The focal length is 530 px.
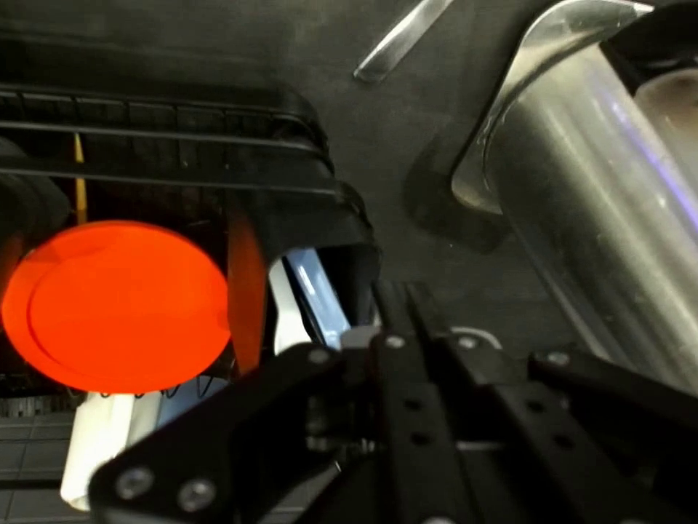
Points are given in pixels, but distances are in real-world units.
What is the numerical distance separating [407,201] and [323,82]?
0.417ft

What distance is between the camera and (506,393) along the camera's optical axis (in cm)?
10.3

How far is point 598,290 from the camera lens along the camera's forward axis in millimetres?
275

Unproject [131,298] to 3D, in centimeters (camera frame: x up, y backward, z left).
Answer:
(-2.6, -36.8, 15.4)

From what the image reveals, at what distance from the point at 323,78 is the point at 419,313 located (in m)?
0.230

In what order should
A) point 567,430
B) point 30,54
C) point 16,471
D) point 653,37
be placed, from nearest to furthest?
point 567,430
point 653,37
point 30,54
point 16,471

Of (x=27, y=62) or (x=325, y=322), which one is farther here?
(x=27, y=62)

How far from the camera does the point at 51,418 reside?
53.6 centimetres

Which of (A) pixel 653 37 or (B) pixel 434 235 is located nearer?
(A) pixel 653 37

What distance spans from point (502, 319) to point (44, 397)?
0.438m

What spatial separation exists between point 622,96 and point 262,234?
0.202m

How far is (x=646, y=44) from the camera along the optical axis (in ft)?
0.892

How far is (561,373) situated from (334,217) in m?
0.136

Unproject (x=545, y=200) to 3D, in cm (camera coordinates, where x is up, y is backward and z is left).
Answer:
(3.5, -31.3, -11.1)

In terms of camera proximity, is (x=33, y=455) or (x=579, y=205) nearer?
(x=579, y=205)

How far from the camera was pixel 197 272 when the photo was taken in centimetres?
37.4

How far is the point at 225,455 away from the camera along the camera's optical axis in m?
0.088

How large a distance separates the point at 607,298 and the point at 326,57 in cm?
20.8

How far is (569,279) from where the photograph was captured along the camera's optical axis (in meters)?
0.300

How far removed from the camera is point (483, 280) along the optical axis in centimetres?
51.6

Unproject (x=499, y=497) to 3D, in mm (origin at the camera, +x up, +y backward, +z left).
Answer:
(-37, -85, -23)

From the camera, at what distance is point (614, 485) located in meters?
0.078

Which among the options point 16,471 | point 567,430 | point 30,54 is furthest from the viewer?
point 16,471
